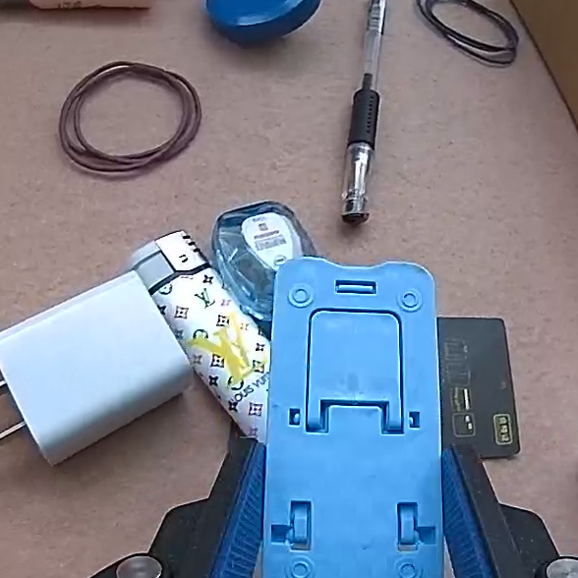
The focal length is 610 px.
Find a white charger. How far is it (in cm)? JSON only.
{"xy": [90, 376], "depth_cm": 14.4}
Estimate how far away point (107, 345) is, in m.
0.149
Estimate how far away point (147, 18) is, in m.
0.231
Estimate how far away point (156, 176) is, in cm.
19.9
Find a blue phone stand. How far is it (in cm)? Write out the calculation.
Location: (350, 432)
Endpoints: (265, 433), (442, 438)
Span in the image = sqrt((442 - 265)^2 + (438 - 433)^2) = 177 px
True span ≈ 3.7 cm
Distance from the camera = focal length * true span / span in the image = 610 * 3.7 / 177 = 12.8 cm
